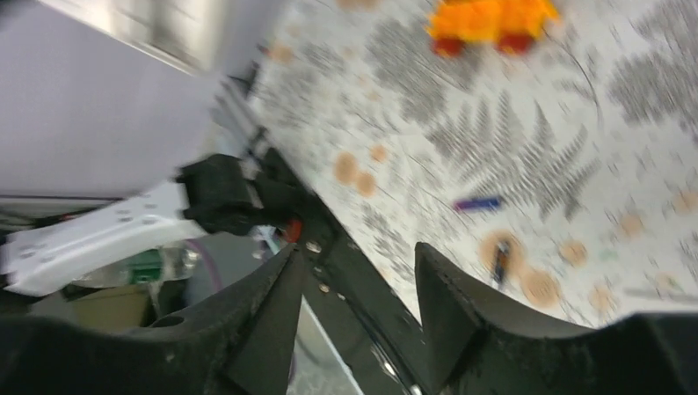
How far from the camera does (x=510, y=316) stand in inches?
2.96

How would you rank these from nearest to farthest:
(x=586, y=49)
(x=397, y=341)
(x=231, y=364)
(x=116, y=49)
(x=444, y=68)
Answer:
(x=231, y=364) < (x=586, y=49) < (x=444, y=68) < (x=397, y=341) < (x=116, y=49)

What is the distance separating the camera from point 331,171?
486 mm

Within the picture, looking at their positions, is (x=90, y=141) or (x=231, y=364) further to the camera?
(x=90, y=141)

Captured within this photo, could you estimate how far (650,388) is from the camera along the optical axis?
0.102 ft

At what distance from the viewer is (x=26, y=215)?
649 millimetres

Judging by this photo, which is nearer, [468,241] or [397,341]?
[468,241]

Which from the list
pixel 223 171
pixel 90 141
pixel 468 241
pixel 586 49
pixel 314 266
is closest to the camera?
pixel 586 49

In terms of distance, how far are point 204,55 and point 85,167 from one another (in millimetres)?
660

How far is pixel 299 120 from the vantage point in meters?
0.539

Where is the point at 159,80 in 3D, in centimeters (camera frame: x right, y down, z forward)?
(-31.9, -19.7, 65.0)

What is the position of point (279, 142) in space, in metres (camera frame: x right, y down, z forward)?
(-0.104, -0.082, 0.571)

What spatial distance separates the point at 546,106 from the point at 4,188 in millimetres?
791

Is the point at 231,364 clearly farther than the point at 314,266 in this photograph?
No

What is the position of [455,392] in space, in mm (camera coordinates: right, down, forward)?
(24, 43, 82)

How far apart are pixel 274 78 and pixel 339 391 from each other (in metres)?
0.448

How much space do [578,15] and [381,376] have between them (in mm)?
385

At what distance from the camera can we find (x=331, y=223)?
0.481 metres

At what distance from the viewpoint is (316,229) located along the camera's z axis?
1.623 feet

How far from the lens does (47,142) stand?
2.031 ft

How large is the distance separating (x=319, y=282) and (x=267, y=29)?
1.479 feet

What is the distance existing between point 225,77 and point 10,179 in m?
0.380

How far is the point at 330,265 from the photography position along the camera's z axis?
1.570ft
